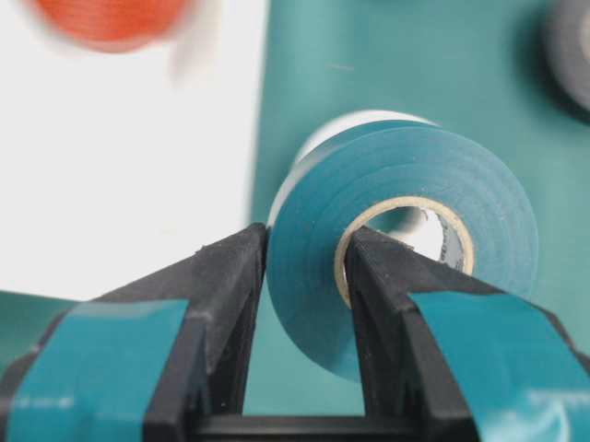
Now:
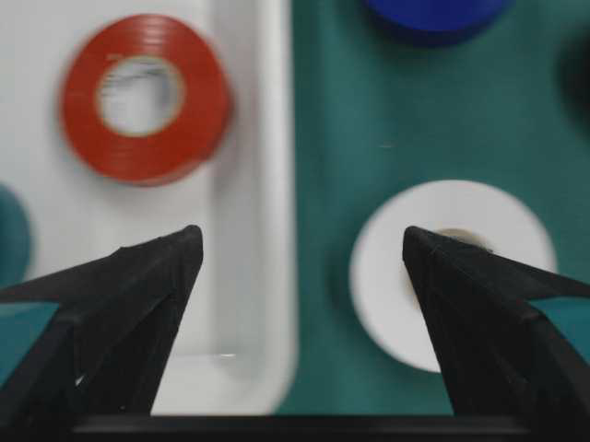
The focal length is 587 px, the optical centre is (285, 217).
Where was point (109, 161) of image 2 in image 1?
[63, 12]
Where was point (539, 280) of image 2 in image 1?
on the gripper
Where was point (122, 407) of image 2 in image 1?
on the gripper
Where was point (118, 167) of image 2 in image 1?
[72, 20]
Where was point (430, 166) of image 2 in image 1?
[375, 95]
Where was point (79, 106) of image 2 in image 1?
out of view
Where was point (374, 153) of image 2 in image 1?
[328, 71]
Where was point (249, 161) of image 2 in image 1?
[206, 49]
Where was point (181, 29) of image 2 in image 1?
out of view
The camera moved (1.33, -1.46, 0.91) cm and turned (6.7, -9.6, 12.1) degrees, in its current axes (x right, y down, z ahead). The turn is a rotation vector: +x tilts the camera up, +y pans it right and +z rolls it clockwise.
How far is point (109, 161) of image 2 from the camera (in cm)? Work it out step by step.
Same point in image 1: (63, 12)
Lens distortion: small
Corrected for the turn = (63, 12) rotated by (-6.7, 9.6, -12.1) degrees = (146, 131)
Disparity in x = 146 - 109 = 37 px
Pixels from centre = 146 - 285 = -139 px
Depth = (focal length * move right - pixels from centre * move ahead) / disparity = (587 * 1.33 - (-139) * 0.91) / 37 = (780.71 - (-126.49)) / 37 = 907.2 / 37 = 24.5 cm
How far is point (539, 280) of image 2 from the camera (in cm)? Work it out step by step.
Same point in image 1: it moves with the camera, so can't triangulate
Depth by eye ≈ 11.3 cm
